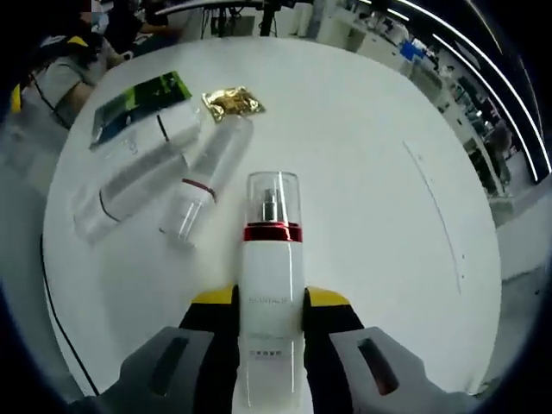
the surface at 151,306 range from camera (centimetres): 10.6
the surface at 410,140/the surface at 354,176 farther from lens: surface at 410,140
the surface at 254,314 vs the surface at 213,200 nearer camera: surface at 254,314
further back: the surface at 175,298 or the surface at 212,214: surface at 212,214
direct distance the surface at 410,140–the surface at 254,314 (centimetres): 37.3
